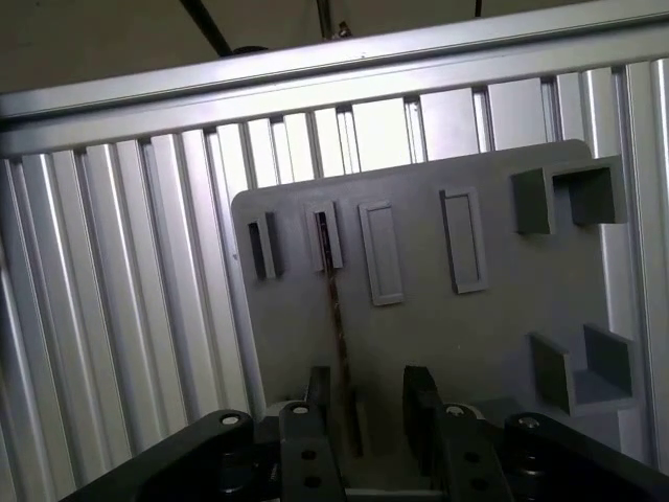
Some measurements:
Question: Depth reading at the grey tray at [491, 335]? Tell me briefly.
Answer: Approximately 240 millimeters.

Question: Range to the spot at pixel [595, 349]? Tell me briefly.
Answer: I'd say 232 millimeters.

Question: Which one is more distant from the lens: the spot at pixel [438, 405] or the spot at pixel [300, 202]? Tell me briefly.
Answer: Looks like the spot at pixel [300, 202].

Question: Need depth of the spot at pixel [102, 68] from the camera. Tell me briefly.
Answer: It's roughly 1011 millimeters from the lens.

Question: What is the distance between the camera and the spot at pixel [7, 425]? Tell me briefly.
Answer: Roughly 259 millimeters from the viewpoint.

